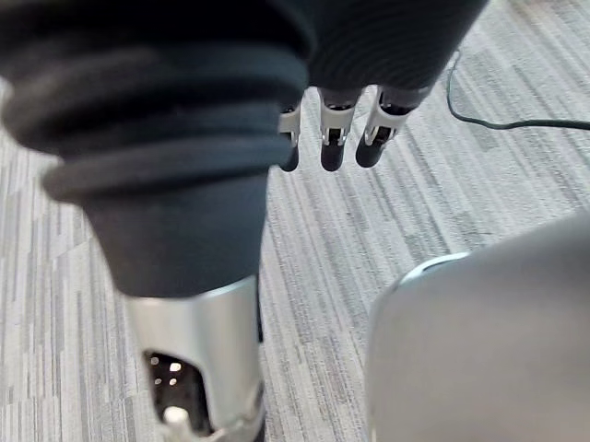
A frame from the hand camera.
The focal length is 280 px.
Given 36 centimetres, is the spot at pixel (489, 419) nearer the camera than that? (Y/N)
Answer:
Y
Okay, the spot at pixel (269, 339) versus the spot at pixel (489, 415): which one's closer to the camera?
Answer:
the spot at pixel (489, 415)
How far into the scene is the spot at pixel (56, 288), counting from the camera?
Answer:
105.8 centimetres
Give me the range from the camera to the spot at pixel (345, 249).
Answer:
63.6 centimetres
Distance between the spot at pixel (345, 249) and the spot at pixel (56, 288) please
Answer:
111.1 centimetres
